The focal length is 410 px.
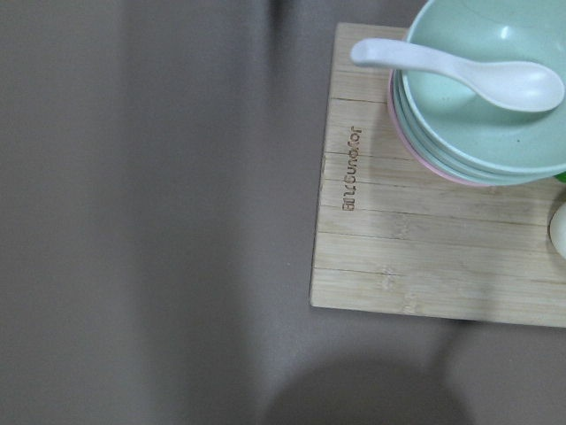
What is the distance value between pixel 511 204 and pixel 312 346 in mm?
209

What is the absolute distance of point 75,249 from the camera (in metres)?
0.36

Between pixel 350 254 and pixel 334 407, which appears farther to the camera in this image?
pixel 334 407

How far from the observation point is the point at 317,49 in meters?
0.35

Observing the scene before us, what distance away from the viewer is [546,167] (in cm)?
21.9

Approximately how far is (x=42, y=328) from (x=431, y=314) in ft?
1.12

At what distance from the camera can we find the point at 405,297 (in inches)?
13.63

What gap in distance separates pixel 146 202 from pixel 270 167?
113 mm

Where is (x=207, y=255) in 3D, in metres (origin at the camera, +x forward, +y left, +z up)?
(0.362, 0.068, -0.039)

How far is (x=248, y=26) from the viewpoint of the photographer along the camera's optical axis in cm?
35.5

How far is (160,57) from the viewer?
1.167ft

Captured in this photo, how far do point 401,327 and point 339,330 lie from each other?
5.6 centimetres

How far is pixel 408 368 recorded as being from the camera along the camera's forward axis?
36.6 cm

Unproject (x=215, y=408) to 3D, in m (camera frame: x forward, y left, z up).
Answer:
(0.367, 0.062, -0.177)

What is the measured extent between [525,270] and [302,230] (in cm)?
19.2

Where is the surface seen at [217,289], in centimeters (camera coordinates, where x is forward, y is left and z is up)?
(36.3, 5.9, -6.9)

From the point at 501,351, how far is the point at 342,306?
15.3 cm

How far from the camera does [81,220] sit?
36.0cm

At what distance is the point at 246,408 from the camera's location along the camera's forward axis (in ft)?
1.21
